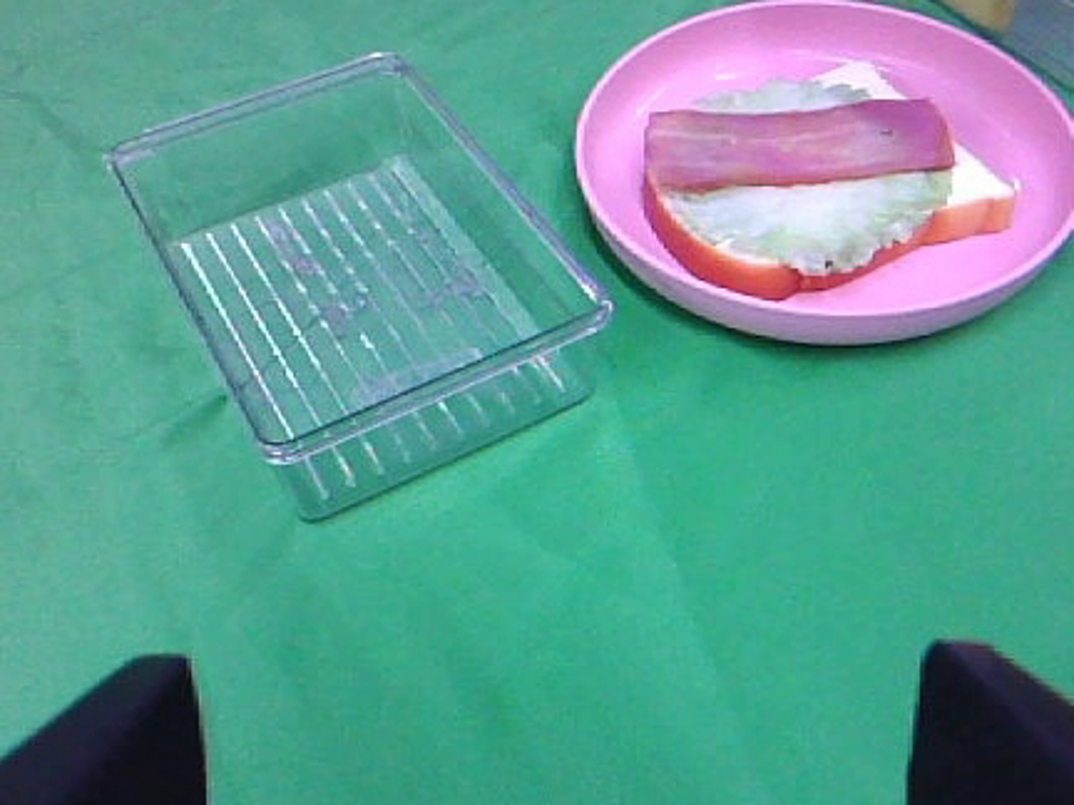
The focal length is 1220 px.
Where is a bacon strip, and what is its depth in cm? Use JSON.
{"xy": [697, 150], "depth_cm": 51.3}
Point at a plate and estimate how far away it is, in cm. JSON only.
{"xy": [1008, 118], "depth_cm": 54.4}
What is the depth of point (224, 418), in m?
0.469
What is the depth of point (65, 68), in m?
0.626
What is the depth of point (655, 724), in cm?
38.3
